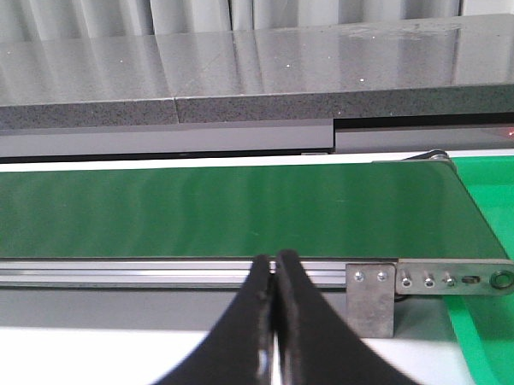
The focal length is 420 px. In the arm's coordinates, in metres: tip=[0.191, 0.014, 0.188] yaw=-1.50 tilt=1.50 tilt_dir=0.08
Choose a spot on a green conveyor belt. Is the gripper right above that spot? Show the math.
Green conveyor belt: at (500, 329)
Spot straight below the gripper: below the image
Gap right in the image ≈ 0.156 m
Gap up in the image ≈ 0.145 m
Image right, in the arm's axes = (cos(yaw), sin(yaw)) = (cos(-1.50), sin(-1.50)) = (0.071, -0.997)
Image up, in the arm's axes = (-sin(yaw), cos(yaw)) = (0.997, 0.071)
Move = gap right * image right + gap up * image up = 0.156 * (0.071, -0.997) + 0.145 * (0.997, 0.071) = (0.156, -0.145) m
Goal = tip + move = (0.191, 0.014) + (0.156, -0.145) = (0.347, -0.131) m
Length of the move = sqrt(0.156^2 + (-0.145)^2) = 0.213 m
Lined up (within 0.02 m)? 0.213 >= 0.02, so no
